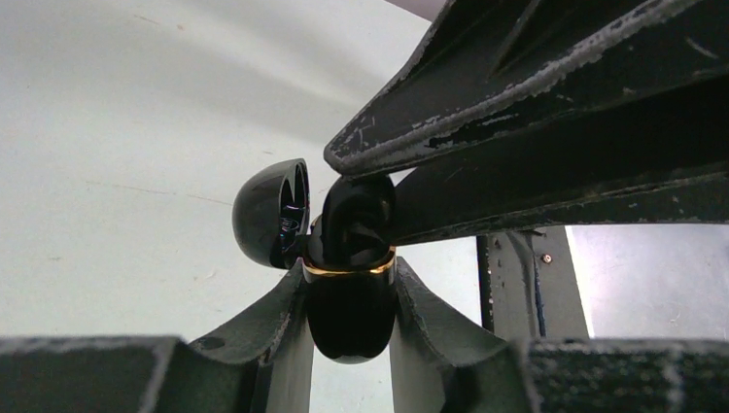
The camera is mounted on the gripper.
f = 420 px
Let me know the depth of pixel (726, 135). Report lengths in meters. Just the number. 0.068
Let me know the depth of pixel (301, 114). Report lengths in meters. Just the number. 0.442
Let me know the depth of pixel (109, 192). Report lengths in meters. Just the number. 0.317
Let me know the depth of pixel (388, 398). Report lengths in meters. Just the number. 0.318
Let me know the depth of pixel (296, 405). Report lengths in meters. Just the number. 0.089
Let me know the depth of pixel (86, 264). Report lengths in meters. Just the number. 0.284
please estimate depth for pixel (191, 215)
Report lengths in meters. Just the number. 0.334
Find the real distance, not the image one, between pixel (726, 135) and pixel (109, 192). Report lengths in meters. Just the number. 0.357
